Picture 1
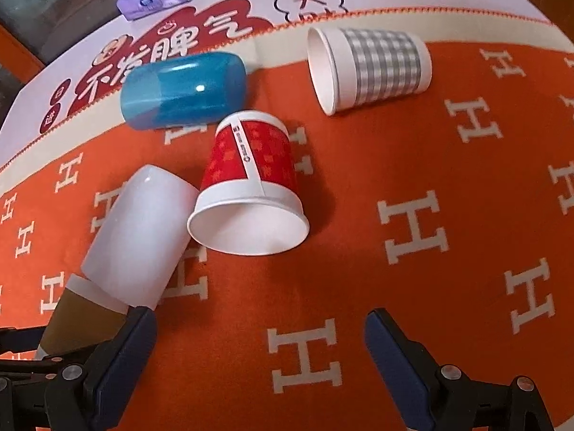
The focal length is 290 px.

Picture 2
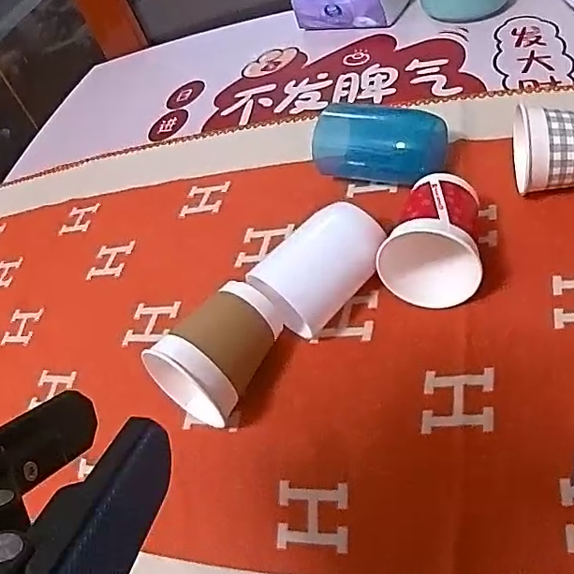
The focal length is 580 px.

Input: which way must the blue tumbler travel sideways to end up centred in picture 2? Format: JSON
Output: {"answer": "left"}
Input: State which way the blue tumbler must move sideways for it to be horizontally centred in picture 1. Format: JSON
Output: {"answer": "right"}
